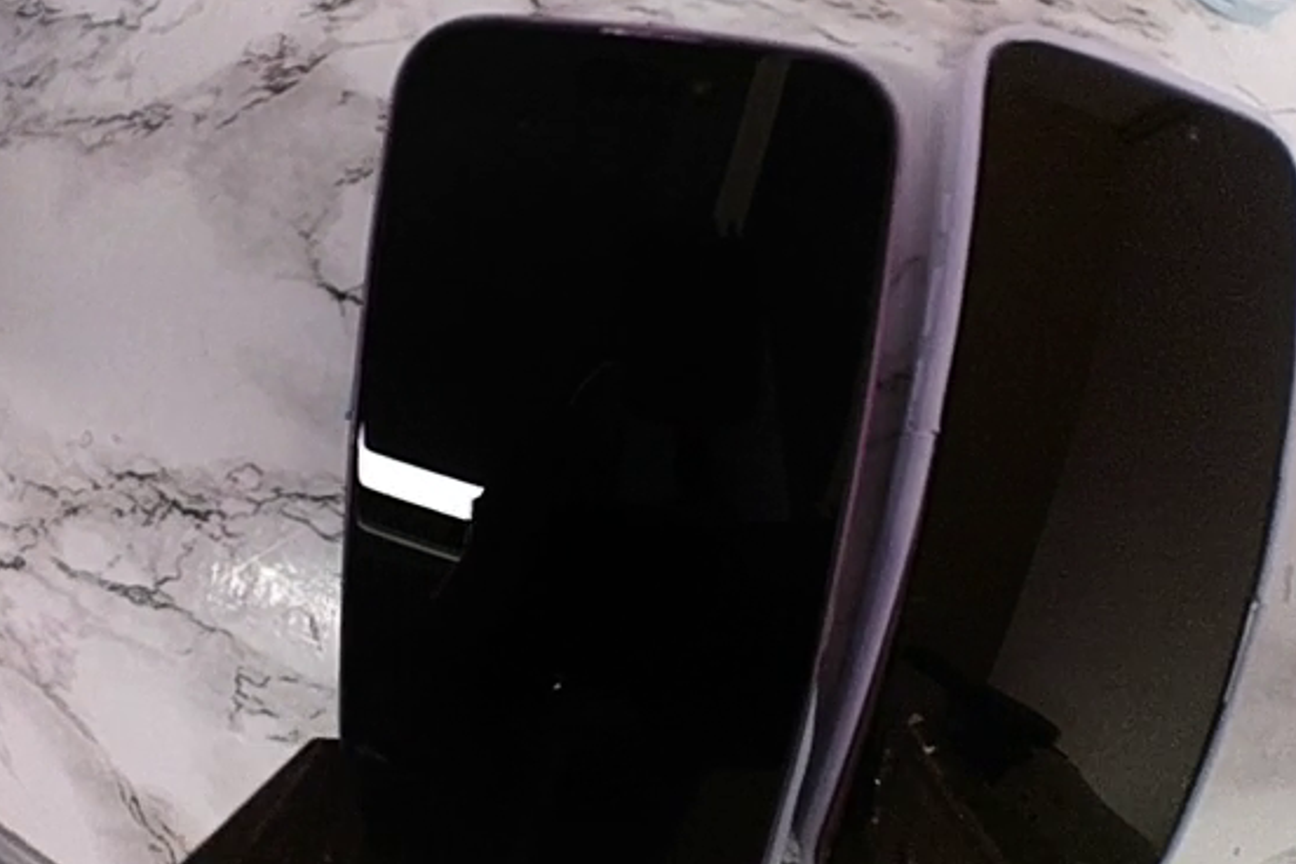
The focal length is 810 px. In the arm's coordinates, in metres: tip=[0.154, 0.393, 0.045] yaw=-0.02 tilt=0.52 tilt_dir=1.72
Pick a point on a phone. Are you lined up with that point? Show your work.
Phone: pixel (592, 456)
Going straight down, the gripper lands at: (629, 726)
Error right in the picture ≈ -0.005 m
Error up in the picture ≈ 0.042 m
Picture right, in the arm's axes = (cos(yaw), sin(yaw)) = (cos(-0.02), sin(-0.02)) = (1.000, -0.020)
Picture up, in the arm's axes = (-sin(yaw), cos(yaw)) = (0.020, 1.000)
Move = error right × picture right + error up × picture up = -0.005 × (1.000, -0.020) + 0.042 × (0.020, 1.000) = (-0.004, 0.042) m
Target = tip + move = (0.154, 0.393) + (-0.004, 0.042) = (0.150, 0.435) m
Distance to move = √((-0.004)² + 0.042²) = 0.042 m
Lined up (within 0.02 m)? 0.042 ≥ 0.02, so no
